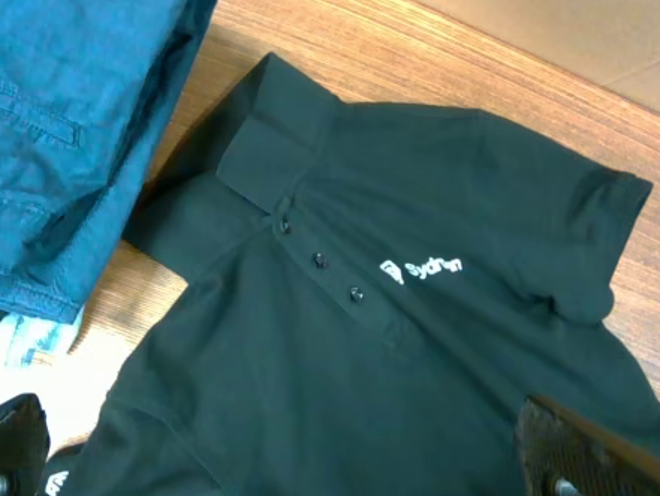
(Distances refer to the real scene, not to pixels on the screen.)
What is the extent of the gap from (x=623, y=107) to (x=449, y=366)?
291mm

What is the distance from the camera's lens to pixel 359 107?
399mm

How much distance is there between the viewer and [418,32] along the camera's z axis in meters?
0.422

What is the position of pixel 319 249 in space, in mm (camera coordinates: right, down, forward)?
(-9, 1, 369)

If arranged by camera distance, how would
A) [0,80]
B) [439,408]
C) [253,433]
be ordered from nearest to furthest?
1. [0,80]
2. [253,433]
3. [439,408]

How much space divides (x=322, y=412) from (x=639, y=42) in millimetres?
370

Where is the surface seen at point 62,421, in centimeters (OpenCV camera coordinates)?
(-18.8, 12.2, 32.4)

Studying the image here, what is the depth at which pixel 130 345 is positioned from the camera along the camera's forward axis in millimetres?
341

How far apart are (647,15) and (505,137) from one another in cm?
12.0

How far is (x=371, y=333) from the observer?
37.5 cm

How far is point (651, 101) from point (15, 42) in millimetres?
507

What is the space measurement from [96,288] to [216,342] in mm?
96

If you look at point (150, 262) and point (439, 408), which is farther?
point (439, 408)

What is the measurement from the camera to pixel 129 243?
346 millimetres

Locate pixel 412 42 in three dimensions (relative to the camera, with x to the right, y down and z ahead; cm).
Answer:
(6.9, -17.4, 42.0)

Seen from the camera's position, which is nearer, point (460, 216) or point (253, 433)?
point (253, 433)

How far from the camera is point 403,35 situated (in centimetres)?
41.8

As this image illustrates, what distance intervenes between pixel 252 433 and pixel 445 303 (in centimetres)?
17.6

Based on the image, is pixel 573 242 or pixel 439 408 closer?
pixel 439 408

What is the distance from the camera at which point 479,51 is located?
43.4 cm

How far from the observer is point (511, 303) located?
39.8cm

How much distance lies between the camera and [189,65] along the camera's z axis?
296 mm

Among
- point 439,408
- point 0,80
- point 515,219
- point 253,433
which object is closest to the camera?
point 0,80
